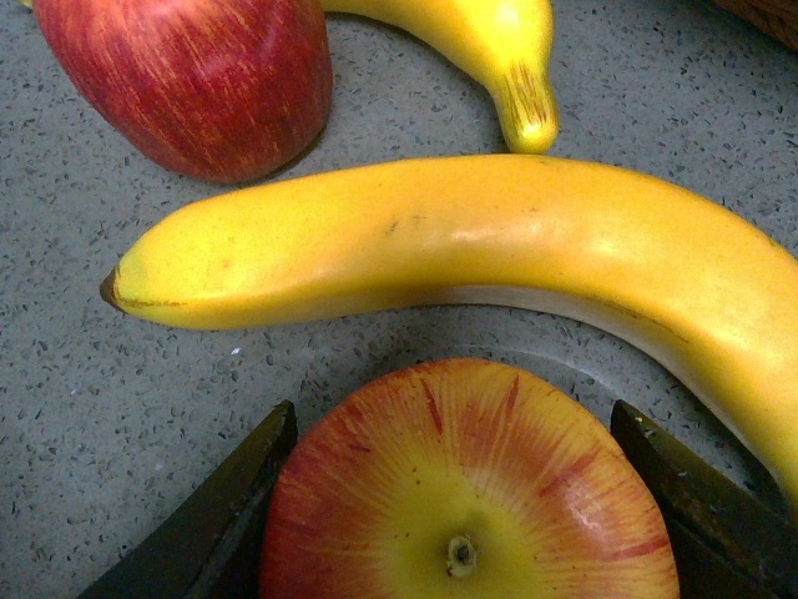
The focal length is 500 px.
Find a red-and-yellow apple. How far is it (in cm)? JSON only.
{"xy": [469, 488], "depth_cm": 6.8}
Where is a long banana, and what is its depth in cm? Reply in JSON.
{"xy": [499, 243], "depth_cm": 11.1}
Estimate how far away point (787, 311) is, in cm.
10.3
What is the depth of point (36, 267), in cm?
14.7
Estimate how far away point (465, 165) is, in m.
0.118
